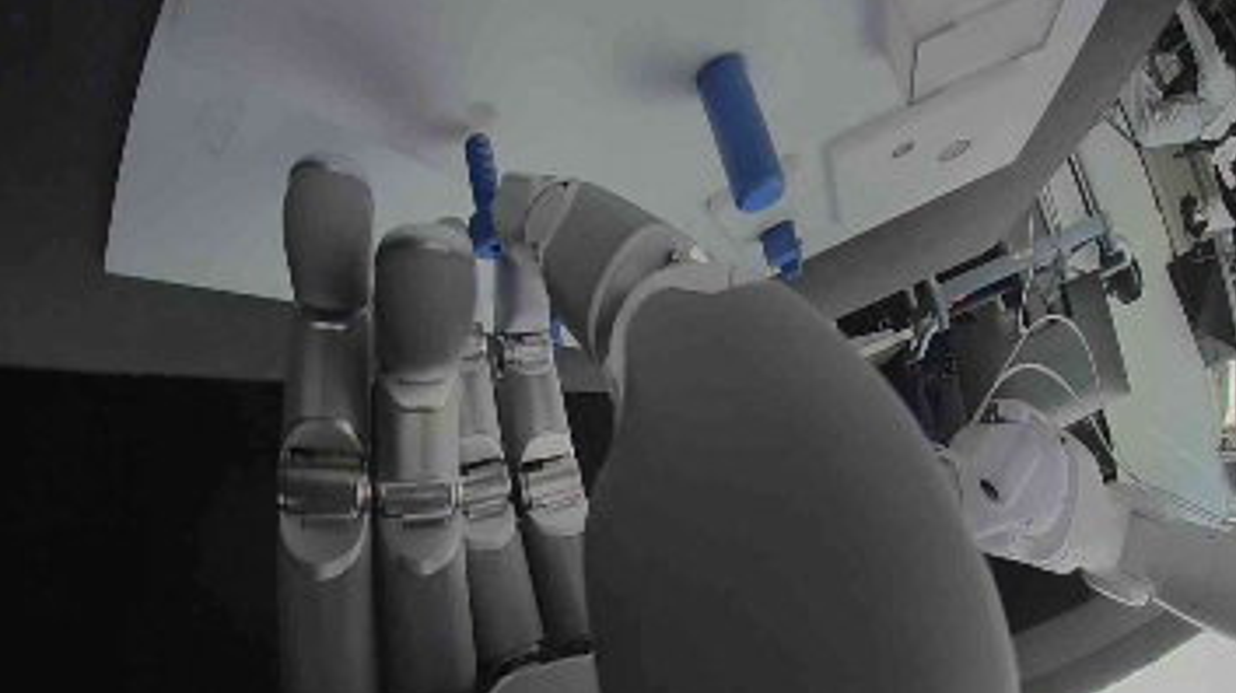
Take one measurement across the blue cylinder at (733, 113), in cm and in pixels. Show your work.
Actual span ≈ 3.9 cm
Edges: (716, 61), (765, 207)
Apparent span = sqrt((765 - 716)^2 + (207 - 61)^2) = 154 px
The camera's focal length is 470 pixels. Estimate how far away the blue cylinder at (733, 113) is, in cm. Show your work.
Depth = focal length * actual span / apparent span = 470 * 3.9 / 154 = 11.9 cm
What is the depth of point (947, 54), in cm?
12.9
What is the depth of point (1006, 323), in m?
1.230
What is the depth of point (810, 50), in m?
0.146
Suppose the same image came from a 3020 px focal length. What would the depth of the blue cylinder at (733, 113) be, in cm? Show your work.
Depth = focal length * actual span / apparent span = 3020 * 3.9 / 154 = 76.5 cm
